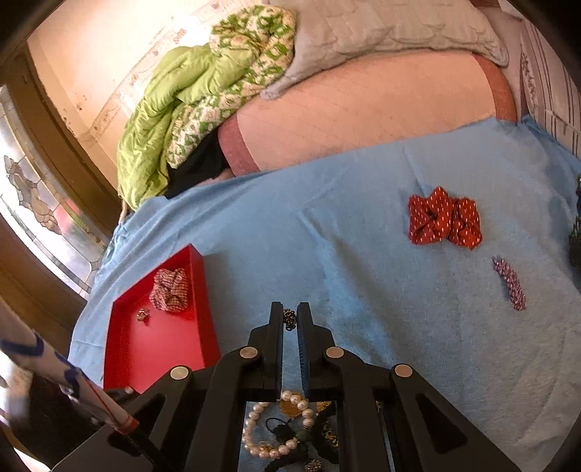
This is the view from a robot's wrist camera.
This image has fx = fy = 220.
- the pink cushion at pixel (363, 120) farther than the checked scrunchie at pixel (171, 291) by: 84 millimeters
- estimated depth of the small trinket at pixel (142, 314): 337 millimeters
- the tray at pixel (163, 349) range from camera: 274 millimeters
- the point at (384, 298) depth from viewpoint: 202 millimeters
